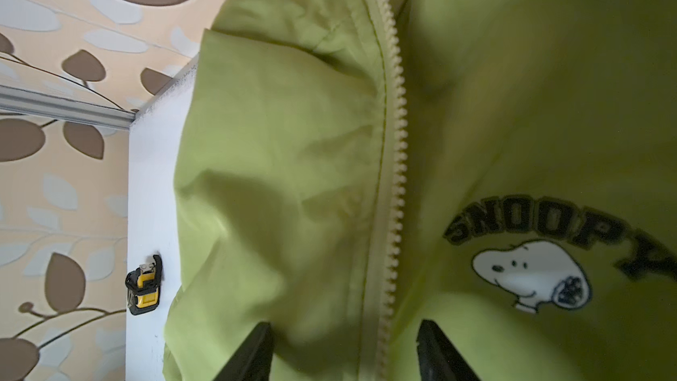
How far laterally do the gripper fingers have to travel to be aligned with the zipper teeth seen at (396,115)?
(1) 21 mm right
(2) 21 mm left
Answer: 1
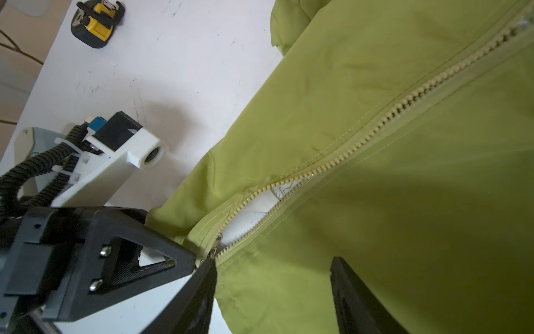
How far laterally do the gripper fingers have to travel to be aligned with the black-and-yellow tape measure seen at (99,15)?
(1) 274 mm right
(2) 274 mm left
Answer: 2
